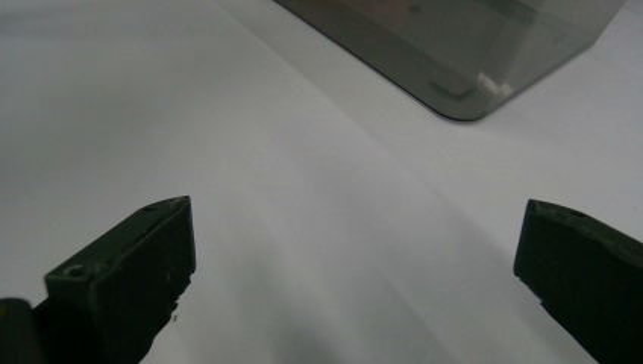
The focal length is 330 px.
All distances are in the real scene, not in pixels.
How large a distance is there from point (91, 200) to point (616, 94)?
304 millimetres

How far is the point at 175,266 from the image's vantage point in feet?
0.249

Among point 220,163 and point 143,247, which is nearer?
point 143,247

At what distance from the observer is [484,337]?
121 mm

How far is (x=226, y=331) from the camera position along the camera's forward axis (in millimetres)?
124

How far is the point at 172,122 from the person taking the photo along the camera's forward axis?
7.50 inches

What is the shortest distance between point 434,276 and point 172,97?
0.179 meters

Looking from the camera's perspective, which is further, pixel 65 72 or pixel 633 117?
pixel 65 72

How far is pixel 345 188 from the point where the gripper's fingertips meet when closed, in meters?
0.049

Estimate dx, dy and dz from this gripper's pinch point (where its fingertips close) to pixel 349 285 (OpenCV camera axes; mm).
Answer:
(3, 36, 21)

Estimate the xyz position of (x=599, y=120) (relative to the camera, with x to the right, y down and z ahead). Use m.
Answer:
(0.161, -0.035, 0.189)

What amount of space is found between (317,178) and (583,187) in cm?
13.1

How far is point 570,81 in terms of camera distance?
8.26 inches

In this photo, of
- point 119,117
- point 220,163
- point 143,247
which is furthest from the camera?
point 119,117

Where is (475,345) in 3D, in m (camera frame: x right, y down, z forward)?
(0.057, 0.060, 0.120)

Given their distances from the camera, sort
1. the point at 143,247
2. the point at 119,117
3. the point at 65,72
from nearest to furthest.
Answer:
the point at 143,247 → the point at 119,117 → the point at 65,72

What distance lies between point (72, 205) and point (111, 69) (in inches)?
4.37

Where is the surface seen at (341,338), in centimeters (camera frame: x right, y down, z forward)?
(0.8, 5.8, 12.2)

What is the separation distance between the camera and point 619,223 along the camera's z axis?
0.150 m

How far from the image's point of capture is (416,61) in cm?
22.1

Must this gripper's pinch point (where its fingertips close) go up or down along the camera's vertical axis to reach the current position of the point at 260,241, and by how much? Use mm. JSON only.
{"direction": "down", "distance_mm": 20}

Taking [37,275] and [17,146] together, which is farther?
[17,146]

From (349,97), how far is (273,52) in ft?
0.231

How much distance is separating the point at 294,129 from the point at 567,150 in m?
0.148

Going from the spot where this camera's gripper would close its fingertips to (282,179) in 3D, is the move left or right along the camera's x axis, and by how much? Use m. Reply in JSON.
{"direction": "left", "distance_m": 0.028}

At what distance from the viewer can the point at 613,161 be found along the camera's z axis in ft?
0.562

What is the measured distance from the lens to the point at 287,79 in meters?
0.212
